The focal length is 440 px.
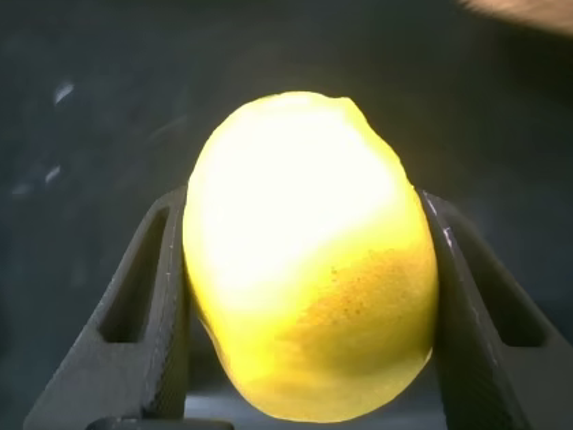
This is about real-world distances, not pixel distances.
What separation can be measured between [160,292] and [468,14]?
0.169 m

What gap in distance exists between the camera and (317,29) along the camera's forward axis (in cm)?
18.7

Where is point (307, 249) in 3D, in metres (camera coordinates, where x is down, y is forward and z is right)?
(0.007, 0.095, 0.004)

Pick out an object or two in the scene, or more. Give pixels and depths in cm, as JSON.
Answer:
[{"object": "pale yellow lemon", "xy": [307, 254], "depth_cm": 9.5}]

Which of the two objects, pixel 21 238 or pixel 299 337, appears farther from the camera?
pixel 21 238

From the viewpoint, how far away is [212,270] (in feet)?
0.332

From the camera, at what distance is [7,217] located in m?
0.203

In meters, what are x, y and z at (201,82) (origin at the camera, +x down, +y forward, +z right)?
(-0.057, 0.191, -0.037)

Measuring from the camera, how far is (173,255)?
0.108 meters

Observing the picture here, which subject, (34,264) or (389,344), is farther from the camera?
(34,264)

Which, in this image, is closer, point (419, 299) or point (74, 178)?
point (419, 299)

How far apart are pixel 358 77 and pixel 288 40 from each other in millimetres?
33

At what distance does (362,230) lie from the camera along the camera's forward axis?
9.7cm

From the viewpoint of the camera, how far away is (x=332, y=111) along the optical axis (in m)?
0.114

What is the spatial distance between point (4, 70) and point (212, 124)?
95 millimetres

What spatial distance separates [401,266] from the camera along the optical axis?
0.100 m

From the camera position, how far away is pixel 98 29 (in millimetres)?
188

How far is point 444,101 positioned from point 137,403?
171 millimetres
